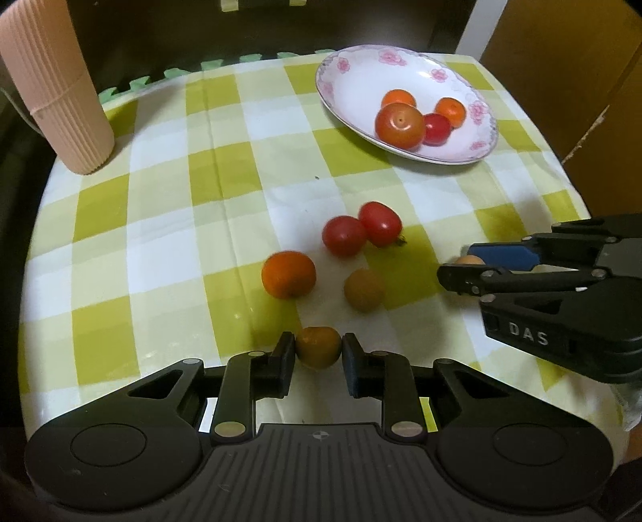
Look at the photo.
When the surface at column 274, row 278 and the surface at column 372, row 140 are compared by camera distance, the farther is the surface at column 372, row 140.
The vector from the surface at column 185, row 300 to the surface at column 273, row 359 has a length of 0.10 m.
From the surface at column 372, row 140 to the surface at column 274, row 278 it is 0.13 m.
